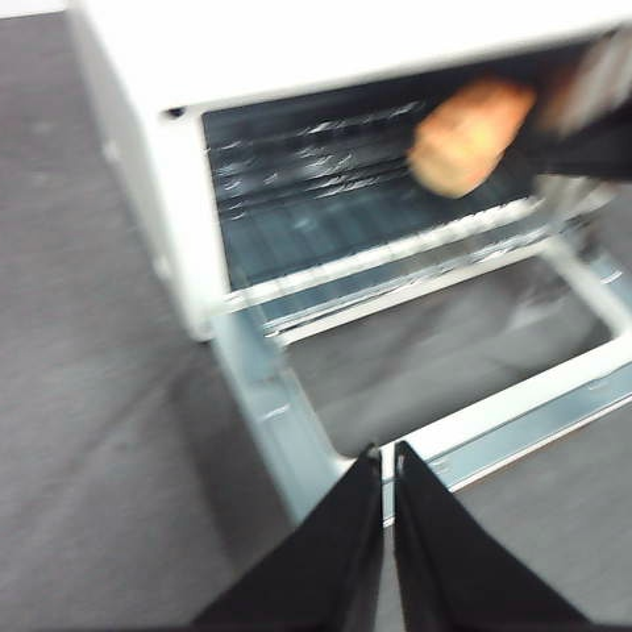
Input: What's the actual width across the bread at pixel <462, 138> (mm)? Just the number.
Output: 56
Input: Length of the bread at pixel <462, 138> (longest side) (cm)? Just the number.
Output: 8.7
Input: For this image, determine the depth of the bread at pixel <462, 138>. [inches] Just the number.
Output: 15.8
